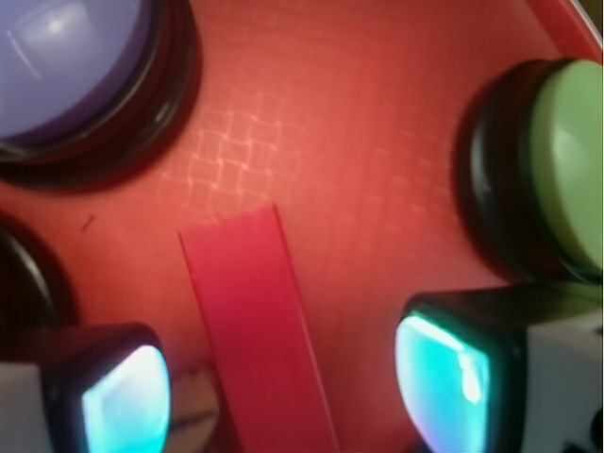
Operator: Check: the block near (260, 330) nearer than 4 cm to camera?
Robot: No
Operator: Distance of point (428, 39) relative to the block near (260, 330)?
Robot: The actual distance between the block near (260, 330) and point (428, 39) is close to 11.8 cm.
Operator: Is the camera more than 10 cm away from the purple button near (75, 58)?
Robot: No
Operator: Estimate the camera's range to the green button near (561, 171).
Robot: The distance between the lens and the green button near (561, 171) is 7.8 cm.
